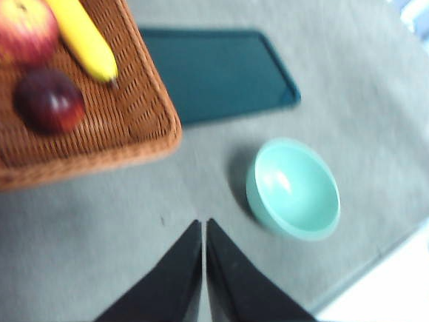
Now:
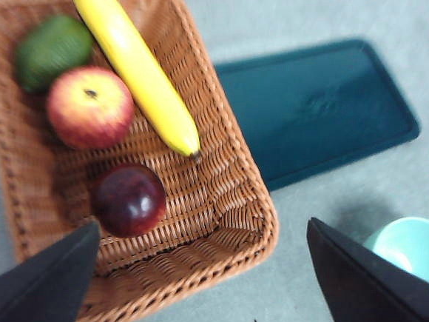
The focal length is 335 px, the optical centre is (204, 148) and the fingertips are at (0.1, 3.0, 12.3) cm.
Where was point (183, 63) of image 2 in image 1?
[106, 13]
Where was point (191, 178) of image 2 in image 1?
[109, 106]
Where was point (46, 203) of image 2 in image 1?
out of view
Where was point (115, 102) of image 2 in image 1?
[42, 18]
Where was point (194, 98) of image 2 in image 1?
[115, 40]
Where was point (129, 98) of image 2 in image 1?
[56, 21]
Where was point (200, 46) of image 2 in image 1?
out of view
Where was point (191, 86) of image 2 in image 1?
[113, 31]
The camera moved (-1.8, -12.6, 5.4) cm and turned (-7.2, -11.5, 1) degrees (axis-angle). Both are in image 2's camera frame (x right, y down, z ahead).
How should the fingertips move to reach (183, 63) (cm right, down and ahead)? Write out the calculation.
Same point in image 1: (106, 13)
Lens distortion: small
With the camera's turn undone = (106, 13) rotated by (7.2, 11.5, -1) degrees = (170, -31)
Parallax in y = -31 - 63 = -94 px
Pixels from centre = -31 - 148 = -179 px
Depth = (focal length · move down - pixels from centre · move ahead) / parallax = (335 · (-12.6) - (-179) · 5.4) / (-94) = (-4221 - (-966.6)) / (-94) = -3254.4 / (-94) = 34.6 cm
Right of the camera = (x - centre x) · depth / focal length = (183 - 204) · 34.6 / 335 = -2.2 cm
Down from the camera = (y - centre y) · depth / focal length = (63 - 148) · 34.6 / 335 = -8.8 cm
Offset = (right, down, depth) - fingertips = (-2.2, -8.8, 34.6) - (0.1, 3.0, 12.3) = (-2.3, -11.8, 22.3) cm
Between the fingers? no
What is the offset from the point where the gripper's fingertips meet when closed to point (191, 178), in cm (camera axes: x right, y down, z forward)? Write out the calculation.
Same point in image 1: (109, 106)
Lens distortion: small
With the camera's turn undone = (109, 106) rotated by (7.2, 11.5, -1) degrees = (176, 66)
Parallax in y = 66 - 178 = -112 px
Pixels from centre = 66 - 148 = -82 px
Depth = (focal length · move down - pixels from centre · move ahead) / parallax = (335 · (-12.6) - (-82) · 5.4) / (-112) = (-4221 - (-442.8)) / (-112) = -3778.2 / (-112) = 33.7 cm
Right of the camera = (x - centre x) · depth / focal length = (191 - 204) · 33.7 / 335 = -1.3 cm
Down from the camera = (y - centre y) · depth / focal length = (178 - 148) · 33.7 / 335 = 3.0 cm
Offset = (right, down, depth) - fingertips = (-1.3, 3.0, 33.7) - (0.1, 3.0, 12.3) = (-1.4, 0.0, 21.4) cm
Between the fingers? no
